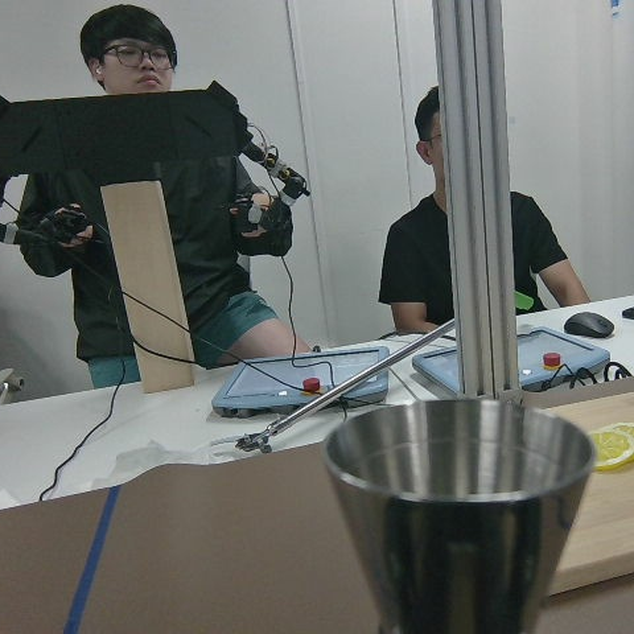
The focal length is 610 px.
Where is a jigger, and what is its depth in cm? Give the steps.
Position in the image: (473, 531)
Opposite edges: (345, 516), (573, 516)
Size in pixels = 573 - 345 = 228 px
Actual size ~ 8.3 cm
Depth = focal length * actual size / size in pixels = 610 * 8.3 / 228 = 22.2 cm
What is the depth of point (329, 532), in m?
0.494
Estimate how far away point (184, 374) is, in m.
1.195
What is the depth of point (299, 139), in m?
2.423
